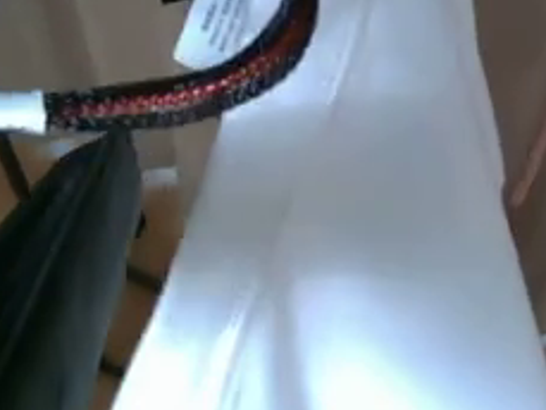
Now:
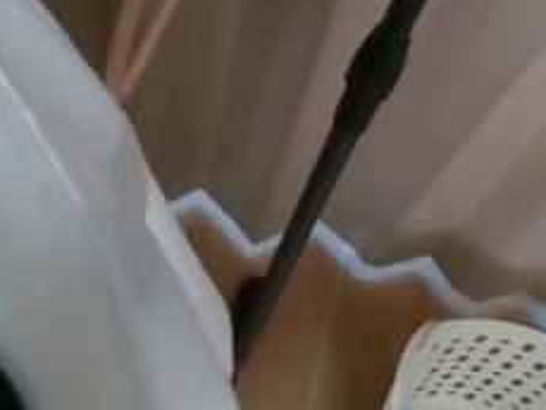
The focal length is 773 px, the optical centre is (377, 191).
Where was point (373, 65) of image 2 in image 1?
out of view
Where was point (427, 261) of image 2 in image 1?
out of view
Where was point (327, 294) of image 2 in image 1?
out of view
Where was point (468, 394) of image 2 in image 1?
out of view
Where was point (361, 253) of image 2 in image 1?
out of view
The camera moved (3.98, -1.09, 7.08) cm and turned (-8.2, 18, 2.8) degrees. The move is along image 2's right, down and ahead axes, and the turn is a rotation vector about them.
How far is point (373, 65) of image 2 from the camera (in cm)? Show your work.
Same point in image 1: out of view, so can't triangulate
Depth ≈ 48.9 cm
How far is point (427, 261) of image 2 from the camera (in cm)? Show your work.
Same point in image 1: out of view, so can't triangulate
Depth ≈ 131.1 cm
